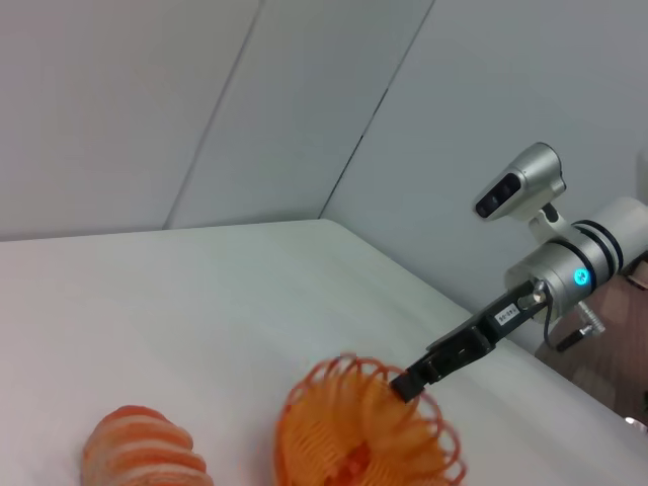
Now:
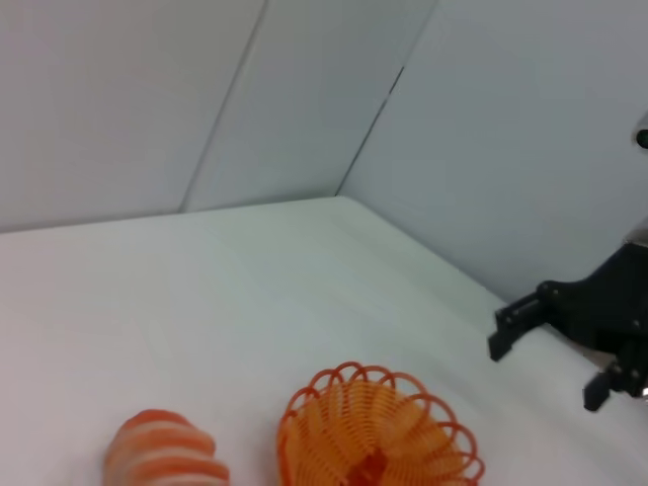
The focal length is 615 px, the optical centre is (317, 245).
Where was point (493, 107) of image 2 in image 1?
[470, 132]
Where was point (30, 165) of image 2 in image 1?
[17, 176]
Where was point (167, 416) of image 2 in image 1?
[145, 412]
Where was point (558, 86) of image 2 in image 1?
[532, 112]
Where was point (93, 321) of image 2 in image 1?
[75, 327]
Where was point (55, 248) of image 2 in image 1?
[39, 258]
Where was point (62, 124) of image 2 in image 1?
[49, 136]
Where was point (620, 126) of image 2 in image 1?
[591, 149]
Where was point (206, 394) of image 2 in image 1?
[185, 398]
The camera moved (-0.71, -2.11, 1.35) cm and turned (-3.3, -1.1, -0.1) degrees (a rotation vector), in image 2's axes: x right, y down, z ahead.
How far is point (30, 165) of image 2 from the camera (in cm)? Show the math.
Match in image 1: (17, 176)
Lens distortion: small
Corrected for the turn = (17, 176) rotated by (3.3, 1.1, 0.1) degrees = (29, 140)
Disparity in y = 140 - 165 = -25 px
Pixels from centre = 140 - 245 = -105 px
Depth = (focal length · move down - pixels from centre · move ahead) / disparity = (615 · (-2.11) - (-105) · 1.35) / (-25) = (-1297.65 - (-141.75)) / (-25) = -1155.9 / (-25) = 46.2 cm
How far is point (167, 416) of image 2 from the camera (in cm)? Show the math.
Match in image 1: (145, 412)
Lens distortion: small
Corrected for the turn = (145, 412) rotated by (3.3, 1.1, 0.1) degrees = (160, 373)
Disparity in y = 373 - 416 = -43 px
Pixels from centre = 373 - 245 = 128 px
Depth = (focal length · move down - pixels from centre · move ahead) / disparity = (615 · (-2.11) - 128 · 1.35) / (-43) = (-1297.65 - 172.8) / (-43) = -1470.45 / (-43) = 34.2 cm
